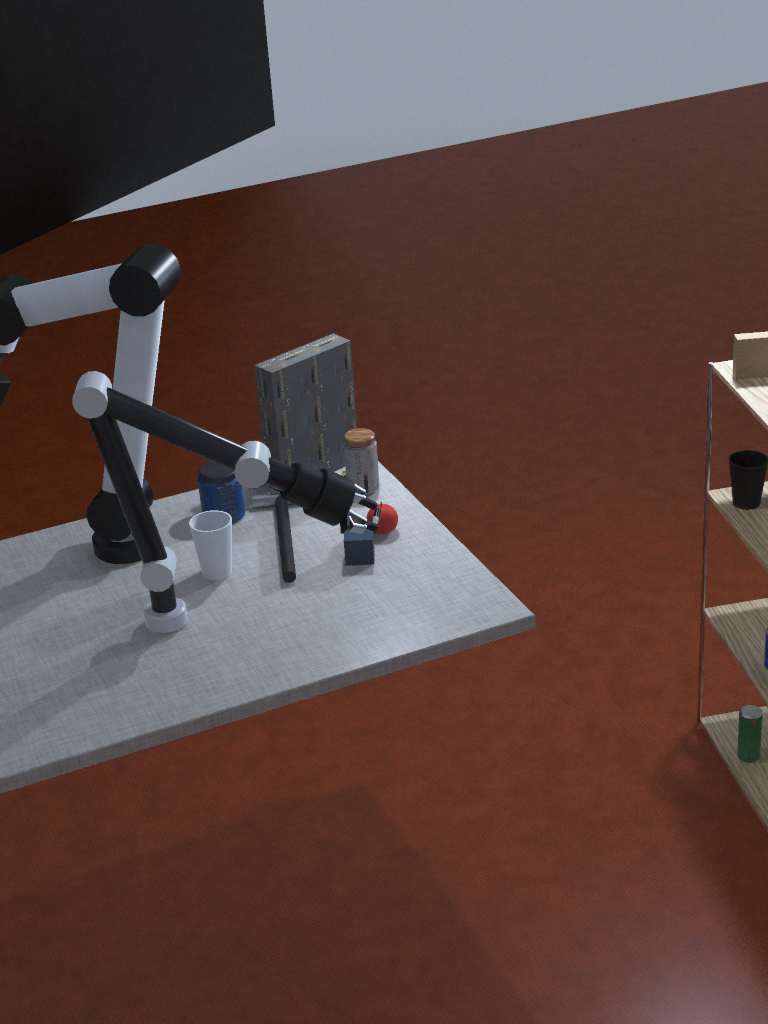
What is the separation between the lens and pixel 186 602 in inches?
123.40

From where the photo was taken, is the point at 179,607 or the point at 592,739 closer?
the point at 179,607

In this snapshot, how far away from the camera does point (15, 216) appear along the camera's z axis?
743.6cm

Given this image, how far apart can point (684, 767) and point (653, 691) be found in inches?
12.32

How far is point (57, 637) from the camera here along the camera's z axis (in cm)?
305.9

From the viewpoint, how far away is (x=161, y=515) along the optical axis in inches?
134.78

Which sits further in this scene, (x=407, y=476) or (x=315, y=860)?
(x=407, y=476)

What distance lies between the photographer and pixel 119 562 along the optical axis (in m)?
3.26

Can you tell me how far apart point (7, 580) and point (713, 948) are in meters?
1.61

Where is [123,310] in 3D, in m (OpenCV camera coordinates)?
(-0.451, -0.349, 3.002)

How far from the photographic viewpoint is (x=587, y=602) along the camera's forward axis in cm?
474.0

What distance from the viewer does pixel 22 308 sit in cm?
310.2

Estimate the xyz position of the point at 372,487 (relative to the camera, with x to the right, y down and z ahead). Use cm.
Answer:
(-2.3, -4.8, 343.1)

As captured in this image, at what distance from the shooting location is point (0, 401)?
3.22m

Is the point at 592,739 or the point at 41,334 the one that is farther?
the point at 41,334

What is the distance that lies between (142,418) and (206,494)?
0.51 m

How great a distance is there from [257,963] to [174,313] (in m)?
3.59
